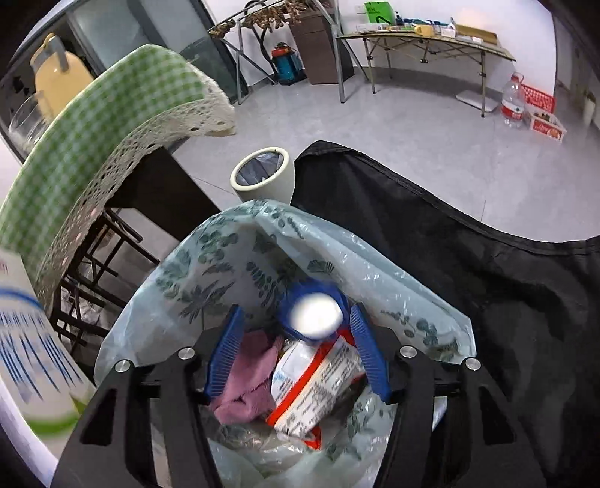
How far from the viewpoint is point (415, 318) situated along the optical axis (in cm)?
12.5

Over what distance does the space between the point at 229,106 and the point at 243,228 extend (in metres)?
0.149

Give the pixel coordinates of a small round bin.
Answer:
(262,173)

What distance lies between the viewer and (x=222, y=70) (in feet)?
6.155

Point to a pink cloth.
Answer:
(246, 379)

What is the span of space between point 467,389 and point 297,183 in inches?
12.52

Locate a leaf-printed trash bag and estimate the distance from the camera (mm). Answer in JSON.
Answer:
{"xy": [232, 263], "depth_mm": 199}

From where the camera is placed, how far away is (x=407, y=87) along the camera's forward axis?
1278 mm

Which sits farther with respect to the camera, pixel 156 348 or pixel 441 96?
pixel 441 96

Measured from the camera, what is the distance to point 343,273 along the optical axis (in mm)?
155

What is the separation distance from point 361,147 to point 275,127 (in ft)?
2.406

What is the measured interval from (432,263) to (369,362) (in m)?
0.188

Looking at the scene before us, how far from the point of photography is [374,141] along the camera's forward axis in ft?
3.447

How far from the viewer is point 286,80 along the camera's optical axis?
196.3cm

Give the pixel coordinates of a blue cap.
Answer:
(312, 315)

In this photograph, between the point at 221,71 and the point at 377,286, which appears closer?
the point at 377,286

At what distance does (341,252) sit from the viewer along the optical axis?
0.492ft

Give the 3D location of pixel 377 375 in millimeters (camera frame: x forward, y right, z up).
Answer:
(73, 29, -47)

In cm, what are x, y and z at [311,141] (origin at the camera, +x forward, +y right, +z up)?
(121.4, 7.3, 61.0)

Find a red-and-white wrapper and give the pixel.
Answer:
(315, 379)

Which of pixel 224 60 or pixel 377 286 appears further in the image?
pixel 224 60

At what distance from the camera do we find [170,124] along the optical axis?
0.191 metres
